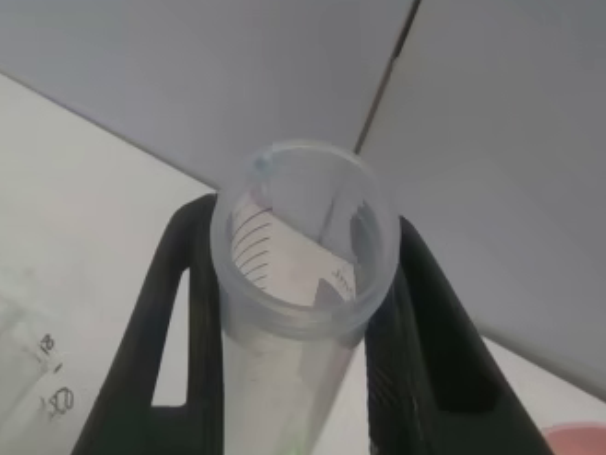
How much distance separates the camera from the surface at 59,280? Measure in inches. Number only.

15.2

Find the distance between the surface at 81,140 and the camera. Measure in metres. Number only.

0.459

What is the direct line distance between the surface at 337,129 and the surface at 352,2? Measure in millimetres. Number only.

80

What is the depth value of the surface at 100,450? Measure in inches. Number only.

2.8

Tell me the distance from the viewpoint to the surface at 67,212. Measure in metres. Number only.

0.418

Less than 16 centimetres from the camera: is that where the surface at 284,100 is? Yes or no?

no

